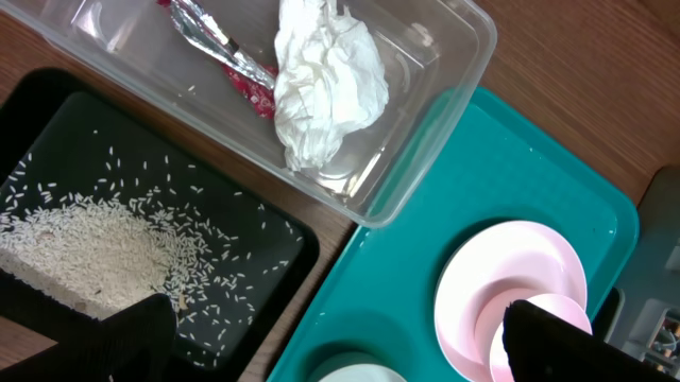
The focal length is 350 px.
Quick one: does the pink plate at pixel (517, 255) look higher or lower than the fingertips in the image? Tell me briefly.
In the image, the pink plate at pixel (517, 255) appears higher than the fingertips.
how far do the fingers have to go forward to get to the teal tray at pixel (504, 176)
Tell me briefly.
11.1 inches.
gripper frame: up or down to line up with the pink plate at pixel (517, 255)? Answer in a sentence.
Shift down.
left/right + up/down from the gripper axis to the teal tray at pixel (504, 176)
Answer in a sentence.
Shift 7.2 inches to the right and 3.2 inches down.
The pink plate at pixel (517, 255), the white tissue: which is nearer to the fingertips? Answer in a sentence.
That's the white tissue.
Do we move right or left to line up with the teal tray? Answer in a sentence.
Pretty sure it's right.
